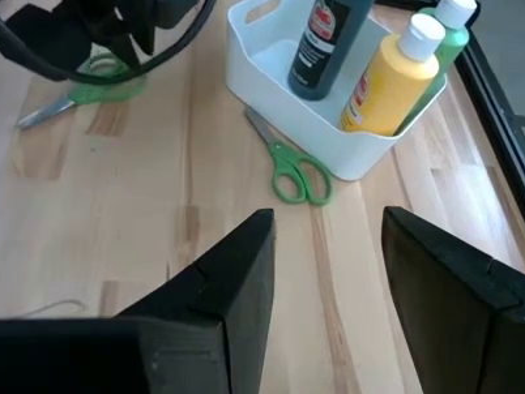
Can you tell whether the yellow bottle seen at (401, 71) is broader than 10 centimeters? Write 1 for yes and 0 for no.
0

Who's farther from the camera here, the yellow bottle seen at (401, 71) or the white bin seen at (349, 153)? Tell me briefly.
the white bin

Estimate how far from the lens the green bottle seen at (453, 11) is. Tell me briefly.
Looks like 34.2 centimeters.

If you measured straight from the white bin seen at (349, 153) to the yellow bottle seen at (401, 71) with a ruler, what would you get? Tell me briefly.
Best guess: 9.7 centimeters.

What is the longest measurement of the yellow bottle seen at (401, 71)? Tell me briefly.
My estimate is 10.1 centimeters.

